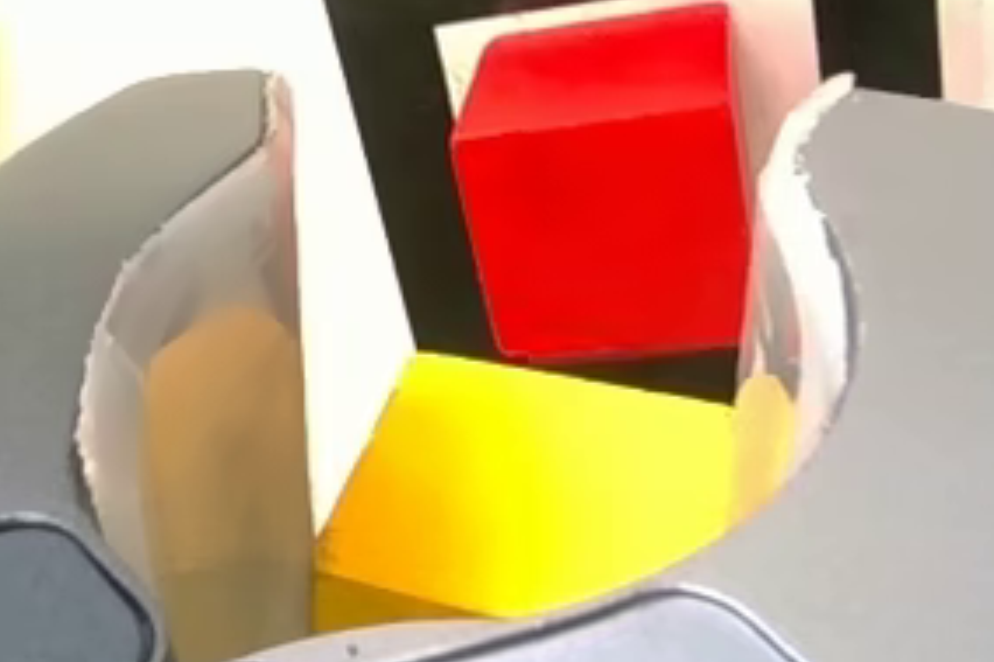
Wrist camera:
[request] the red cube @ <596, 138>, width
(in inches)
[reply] ~1.6 in
